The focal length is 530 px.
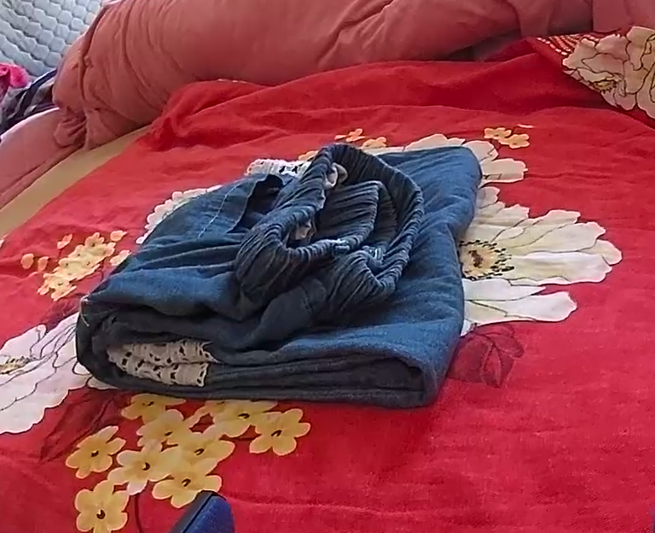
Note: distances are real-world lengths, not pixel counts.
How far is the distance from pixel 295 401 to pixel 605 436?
0.397ft

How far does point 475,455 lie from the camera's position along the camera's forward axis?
0.161 m

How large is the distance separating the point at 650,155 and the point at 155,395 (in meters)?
0.388

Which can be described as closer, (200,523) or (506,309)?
(200,523)

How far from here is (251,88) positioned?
2.233 ft

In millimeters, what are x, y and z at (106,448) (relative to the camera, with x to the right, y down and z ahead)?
(-100, 73, 206)

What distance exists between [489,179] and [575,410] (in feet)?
0.777

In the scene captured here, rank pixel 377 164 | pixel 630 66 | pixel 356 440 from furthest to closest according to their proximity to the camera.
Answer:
pixel 630 66 > pixel 377 164 > pixel 356 440

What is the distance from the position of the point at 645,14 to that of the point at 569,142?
0.215 meters

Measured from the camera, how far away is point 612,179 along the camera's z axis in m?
0.337

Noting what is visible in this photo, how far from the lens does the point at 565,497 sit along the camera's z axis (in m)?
0.136

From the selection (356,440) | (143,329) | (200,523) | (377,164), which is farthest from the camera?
(377,164)

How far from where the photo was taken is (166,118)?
2.232 feet

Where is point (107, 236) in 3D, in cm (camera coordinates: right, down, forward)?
(-20.6, -3.4, 45.7)

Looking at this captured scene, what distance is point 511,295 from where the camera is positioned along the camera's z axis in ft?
0.795

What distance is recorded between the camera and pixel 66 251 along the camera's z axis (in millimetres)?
456

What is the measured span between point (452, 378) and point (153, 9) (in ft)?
2.673

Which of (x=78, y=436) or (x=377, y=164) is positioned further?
(x=377, y=164)

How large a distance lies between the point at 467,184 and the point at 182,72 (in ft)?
2.024

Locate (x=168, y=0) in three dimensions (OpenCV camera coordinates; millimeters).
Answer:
(-276, -433, 748)

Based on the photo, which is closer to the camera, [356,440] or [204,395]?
[356,440]

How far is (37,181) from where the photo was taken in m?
0.865

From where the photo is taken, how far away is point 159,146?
67.9cm
